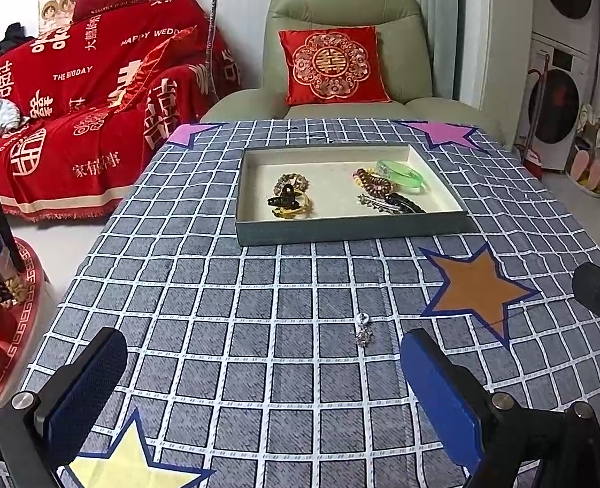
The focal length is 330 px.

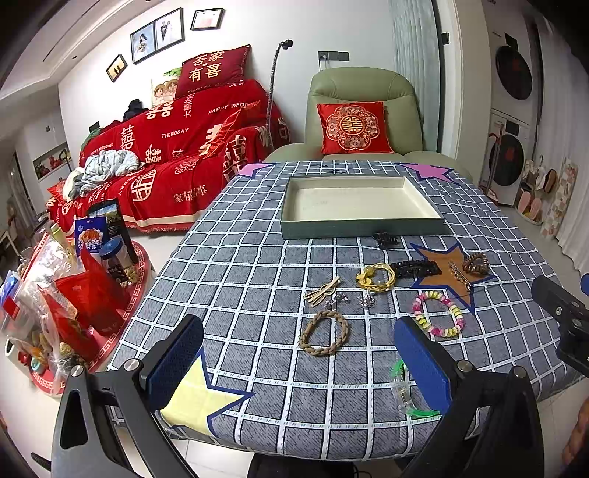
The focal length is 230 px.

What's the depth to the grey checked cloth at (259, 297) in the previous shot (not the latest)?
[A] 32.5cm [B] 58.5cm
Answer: A
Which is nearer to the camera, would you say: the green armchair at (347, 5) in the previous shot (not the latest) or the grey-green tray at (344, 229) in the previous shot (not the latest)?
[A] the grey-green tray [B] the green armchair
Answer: A
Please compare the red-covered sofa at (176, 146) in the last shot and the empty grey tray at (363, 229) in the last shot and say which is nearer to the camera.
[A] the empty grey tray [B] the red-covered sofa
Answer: A
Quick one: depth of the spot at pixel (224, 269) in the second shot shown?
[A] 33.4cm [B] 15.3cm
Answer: A
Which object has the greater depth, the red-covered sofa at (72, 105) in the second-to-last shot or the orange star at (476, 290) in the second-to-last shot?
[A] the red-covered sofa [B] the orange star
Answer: A
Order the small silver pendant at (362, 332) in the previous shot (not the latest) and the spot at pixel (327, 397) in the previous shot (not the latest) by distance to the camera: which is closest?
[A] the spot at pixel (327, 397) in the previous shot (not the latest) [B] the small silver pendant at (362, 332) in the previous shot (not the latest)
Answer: A
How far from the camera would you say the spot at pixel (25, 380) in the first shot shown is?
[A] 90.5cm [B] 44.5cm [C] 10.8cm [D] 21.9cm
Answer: D
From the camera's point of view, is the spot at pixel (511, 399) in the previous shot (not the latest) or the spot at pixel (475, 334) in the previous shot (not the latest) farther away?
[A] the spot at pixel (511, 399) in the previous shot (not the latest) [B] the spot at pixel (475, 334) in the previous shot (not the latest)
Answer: B
